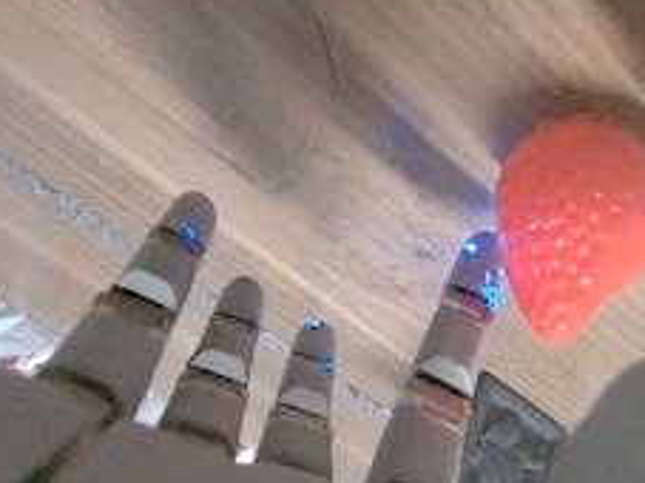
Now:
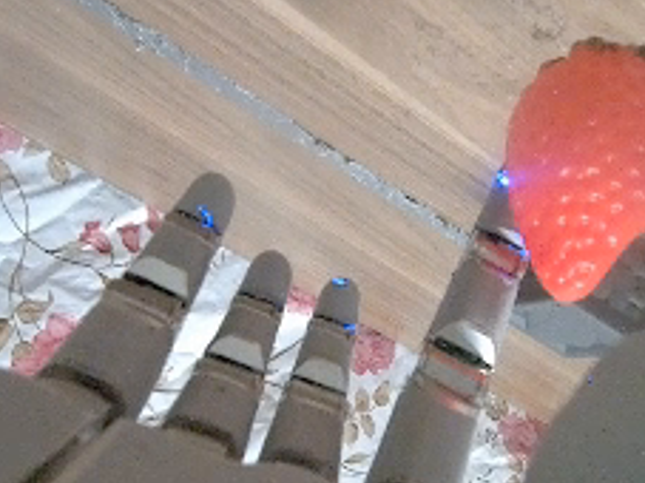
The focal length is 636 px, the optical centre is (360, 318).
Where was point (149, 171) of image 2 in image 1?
[71, 314]
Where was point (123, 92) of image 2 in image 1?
[46, 246]
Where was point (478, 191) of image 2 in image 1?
[383, 371]
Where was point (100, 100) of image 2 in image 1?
[24, 250]
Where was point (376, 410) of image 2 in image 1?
out of view
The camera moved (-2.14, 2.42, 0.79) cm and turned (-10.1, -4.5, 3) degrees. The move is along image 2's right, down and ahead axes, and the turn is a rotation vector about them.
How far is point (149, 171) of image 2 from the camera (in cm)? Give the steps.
In image 1: (71, 314)
Lens distortion: small, but non-square pixels can throw off triangulation
Depth: about 46.6 cm
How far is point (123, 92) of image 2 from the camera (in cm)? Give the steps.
In image 1: (46, 246)
Lens distortion: small, but non-square pixels can throw off triangulation
Depth: about 36.1 cm
